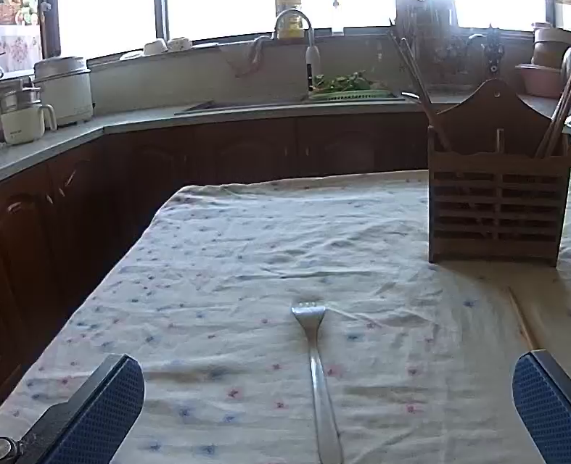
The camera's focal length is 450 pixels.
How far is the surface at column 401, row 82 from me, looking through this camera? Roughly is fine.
Around 1.75 m.
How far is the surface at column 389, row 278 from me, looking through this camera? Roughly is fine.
Around 0.42 m.
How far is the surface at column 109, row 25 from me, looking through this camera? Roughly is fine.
Around 2.08 m.
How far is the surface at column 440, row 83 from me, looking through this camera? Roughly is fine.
Around 1.68 m.
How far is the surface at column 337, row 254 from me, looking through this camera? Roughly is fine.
Around 0.48 m.
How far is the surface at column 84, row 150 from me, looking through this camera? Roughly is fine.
Around 1.41 m.
